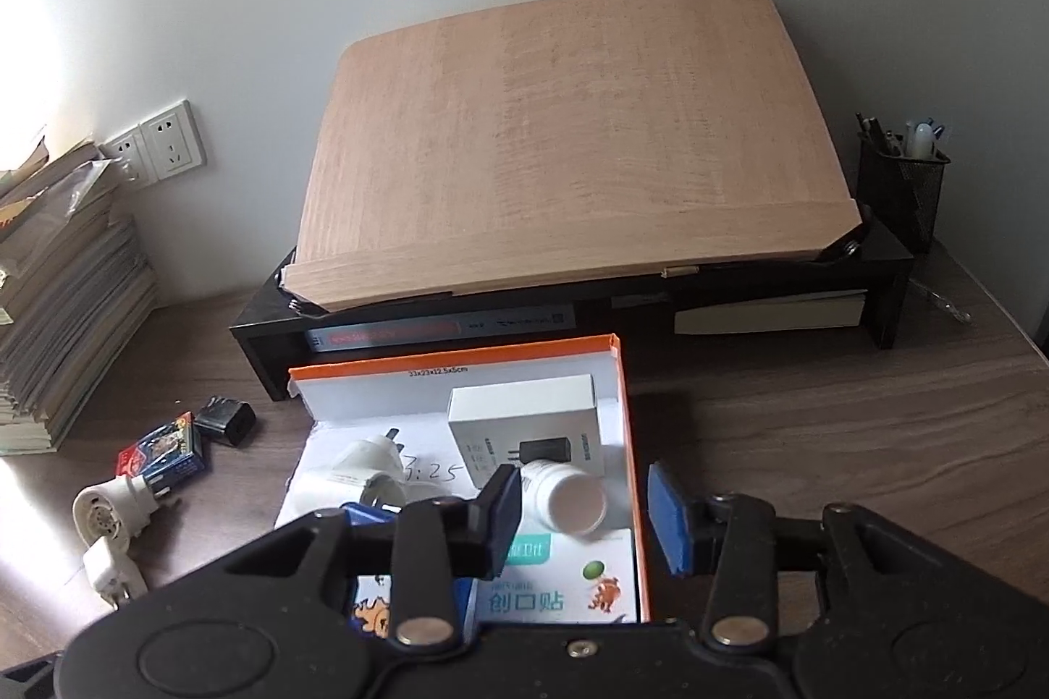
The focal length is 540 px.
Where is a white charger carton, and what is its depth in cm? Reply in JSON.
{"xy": [521, 428], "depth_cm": 26.8}
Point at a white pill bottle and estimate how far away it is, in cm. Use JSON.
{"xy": [573, 498], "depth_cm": 23.1}
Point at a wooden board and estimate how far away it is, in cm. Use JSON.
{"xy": [566, 155], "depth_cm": 34.8}
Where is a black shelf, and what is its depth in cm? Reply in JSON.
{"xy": [890, 287], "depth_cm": 32.6}
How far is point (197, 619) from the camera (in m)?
0.048
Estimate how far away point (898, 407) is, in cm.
30.8
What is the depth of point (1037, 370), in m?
0.305
